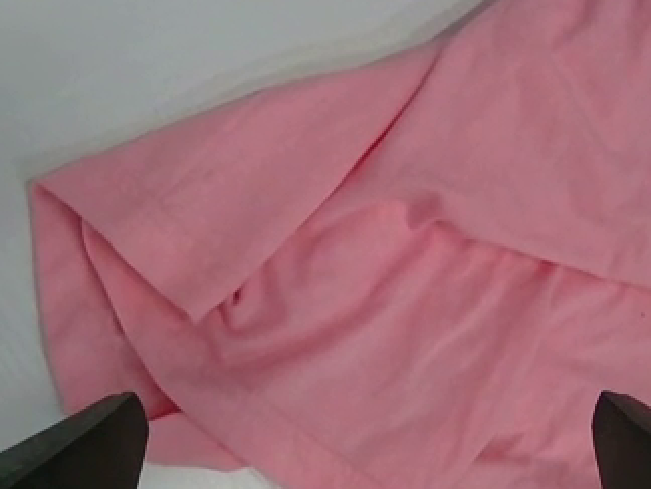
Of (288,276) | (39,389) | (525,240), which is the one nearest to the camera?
(39,389)

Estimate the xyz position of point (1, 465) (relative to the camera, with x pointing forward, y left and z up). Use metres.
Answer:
(0.106, 0.044, -0.030)

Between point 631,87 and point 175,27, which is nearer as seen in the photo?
point 175,27

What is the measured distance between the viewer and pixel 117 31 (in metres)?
0.292

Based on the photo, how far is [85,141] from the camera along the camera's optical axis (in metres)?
0.289

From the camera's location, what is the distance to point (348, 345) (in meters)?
0.316

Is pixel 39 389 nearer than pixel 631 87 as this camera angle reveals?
Yes

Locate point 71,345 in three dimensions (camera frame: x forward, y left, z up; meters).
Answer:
(0.287, 0.091, -0.036)

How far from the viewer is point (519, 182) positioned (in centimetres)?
33.6

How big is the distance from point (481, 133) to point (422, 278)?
0.065m

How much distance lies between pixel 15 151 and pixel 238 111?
0.261ft

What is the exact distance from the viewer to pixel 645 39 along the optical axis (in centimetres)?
35.9

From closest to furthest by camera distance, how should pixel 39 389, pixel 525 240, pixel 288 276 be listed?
pixel 39 389, pixel 288 276, pixel 525 240

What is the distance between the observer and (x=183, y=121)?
29.9 centimetres

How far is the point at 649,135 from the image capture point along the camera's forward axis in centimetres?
36.1

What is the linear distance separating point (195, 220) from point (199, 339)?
0.145 feet

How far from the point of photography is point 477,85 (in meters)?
0.332

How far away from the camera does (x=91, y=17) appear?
0.949 feet

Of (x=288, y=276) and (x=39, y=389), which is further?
(x=288, y=276)

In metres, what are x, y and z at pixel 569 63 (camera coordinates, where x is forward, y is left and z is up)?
(0.344, -0.106, 0.078)

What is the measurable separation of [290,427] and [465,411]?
8.0 cm

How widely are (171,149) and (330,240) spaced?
0.227 ft

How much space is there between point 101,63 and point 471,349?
18.3cm
